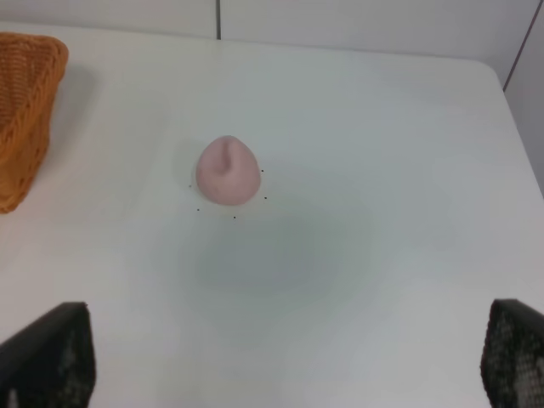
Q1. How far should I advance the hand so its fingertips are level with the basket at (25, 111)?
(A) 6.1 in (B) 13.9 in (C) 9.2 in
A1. B

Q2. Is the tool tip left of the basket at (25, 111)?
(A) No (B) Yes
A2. A

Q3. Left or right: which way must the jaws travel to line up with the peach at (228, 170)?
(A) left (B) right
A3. A

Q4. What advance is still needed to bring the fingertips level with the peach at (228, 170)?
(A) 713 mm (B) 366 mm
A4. B

